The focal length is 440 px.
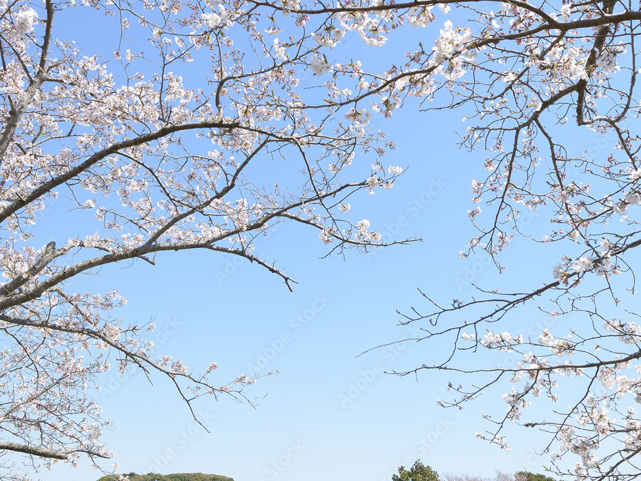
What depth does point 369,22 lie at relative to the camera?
2.68 meters

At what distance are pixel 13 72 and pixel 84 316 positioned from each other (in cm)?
298

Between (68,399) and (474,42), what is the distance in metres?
6.87

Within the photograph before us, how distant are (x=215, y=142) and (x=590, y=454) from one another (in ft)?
16.8

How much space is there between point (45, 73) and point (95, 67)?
57cm

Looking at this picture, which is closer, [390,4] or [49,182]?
[390,4]

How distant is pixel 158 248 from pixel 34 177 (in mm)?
2007

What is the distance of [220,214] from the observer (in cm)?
494

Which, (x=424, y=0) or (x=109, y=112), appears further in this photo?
(x=109, y=112)

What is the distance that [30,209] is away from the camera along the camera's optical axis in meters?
6.40

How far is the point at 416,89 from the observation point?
2.90 m

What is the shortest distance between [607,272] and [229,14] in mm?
3378

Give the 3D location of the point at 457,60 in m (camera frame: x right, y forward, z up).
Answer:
(0.80, 2.59, 1.06)

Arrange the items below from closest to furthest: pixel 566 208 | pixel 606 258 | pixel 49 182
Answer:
1. pixel 606 258
2. pixel 566 208
3. pixel 49 182

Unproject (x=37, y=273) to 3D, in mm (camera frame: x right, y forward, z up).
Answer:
(-3524, 5512, -413)

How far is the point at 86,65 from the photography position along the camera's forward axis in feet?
18.2

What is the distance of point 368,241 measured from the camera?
532 cm

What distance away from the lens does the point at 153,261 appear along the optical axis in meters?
5.28

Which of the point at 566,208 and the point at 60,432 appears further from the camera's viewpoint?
the point at 60,432

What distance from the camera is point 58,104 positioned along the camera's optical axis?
16.5 feet

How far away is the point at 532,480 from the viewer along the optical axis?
14166 millimetres

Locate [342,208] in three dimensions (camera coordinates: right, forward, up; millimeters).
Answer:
(293, 5987, 442)

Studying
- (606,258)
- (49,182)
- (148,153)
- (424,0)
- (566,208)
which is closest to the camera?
(424,0)
